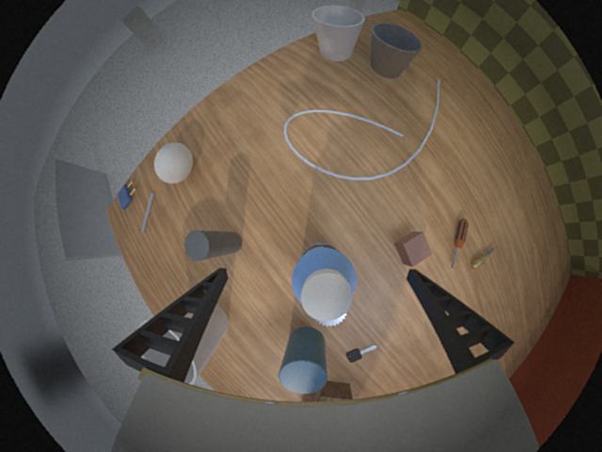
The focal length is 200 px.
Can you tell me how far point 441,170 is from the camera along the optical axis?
0.239m

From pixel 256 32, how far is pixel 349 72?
178.8 cm

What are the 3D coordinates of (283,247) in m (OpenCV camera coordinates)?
(-0.022, 0.027, 0.252)

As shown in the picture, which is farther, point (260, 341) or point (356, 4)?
point (356, 4)

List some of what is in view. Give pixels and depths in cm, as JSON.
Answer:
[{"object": "key", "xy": [357, 353], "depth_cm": 23.6}, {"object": "block", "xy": [413, 249], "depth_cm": 21.0}, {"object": "ball", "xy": [173, 163], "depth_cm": 21.7}, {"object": "screwdriver", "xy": [460, 236], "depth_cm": 22.1}, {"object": "cylinder", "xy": [212, 244], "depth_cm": 17.6}, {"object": "bottle", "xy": [324, 286], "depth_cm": 11.1}]

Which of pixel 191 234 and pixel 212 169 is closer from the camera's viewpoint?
pixel 191 234

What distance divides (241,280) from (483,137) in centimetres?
46.8

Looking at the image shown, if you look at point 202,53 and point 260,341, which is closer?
point 260,341

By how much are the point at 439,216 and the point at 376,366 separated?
0.776ft

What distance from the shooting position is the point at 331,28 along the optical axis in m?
0.182

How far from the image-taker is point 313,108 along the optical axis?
0.257m

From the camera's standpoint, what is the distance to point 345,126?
0.253 metres

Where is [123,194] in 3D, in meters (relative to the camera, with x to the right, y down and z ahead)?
(-0.320, -0.057, 0.264)

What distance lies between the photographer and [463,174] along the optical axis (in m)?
0.236

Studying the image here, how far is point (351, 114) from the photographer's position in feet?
0.817

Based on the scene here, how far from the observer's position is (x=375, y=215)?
0.245 m

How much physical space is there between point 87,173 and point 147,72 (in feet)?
4.057

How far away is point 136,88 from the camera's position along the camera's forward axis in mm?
1268
